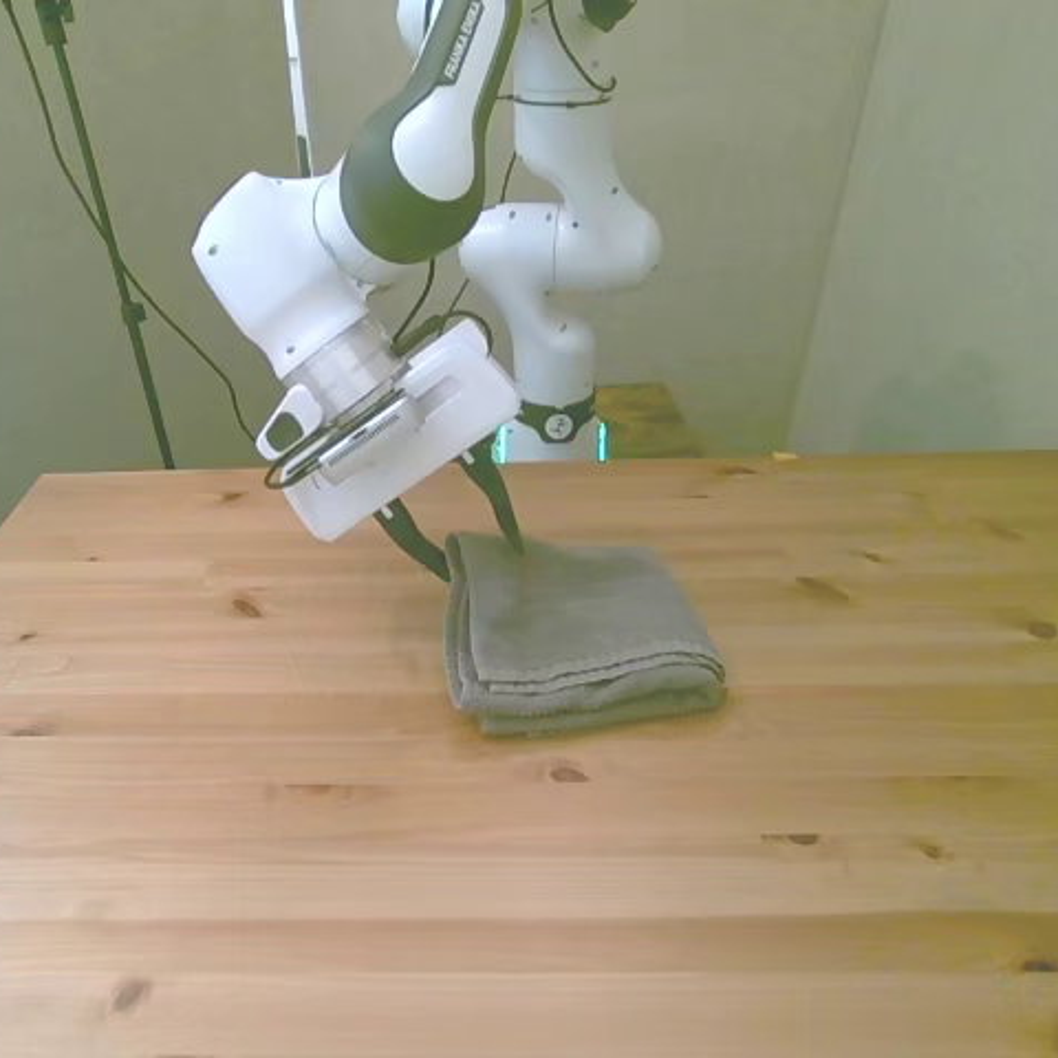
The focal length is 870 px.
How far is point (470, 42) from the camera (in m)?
0.62
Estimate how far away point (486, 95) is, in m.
0.61
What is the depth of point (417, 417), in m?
0.66
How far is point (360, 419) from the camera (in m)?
0.65
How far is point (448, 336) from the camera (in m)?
0.65
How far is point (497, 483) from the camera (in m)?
0.68
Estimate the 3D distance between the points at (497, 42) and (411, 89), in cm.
9.3
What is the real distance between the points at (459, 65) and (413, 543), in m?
0.35
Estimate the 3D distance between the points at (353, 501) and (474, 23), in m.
0.36
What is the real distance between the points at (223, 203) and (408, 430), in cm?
20.6
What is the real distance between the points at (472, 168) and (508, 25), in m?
0.14
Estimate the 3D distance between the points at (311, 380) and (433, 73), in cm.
22.4
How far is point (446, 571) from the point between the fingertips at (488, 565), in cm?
3.5
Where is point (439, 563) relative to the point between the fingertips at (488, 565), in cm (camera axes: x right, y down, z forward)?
-4.0, -0.2, 0.2
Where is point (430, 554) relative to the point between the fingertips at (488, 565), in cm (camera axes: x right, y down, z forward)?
-4.7, -0.9, -0.5
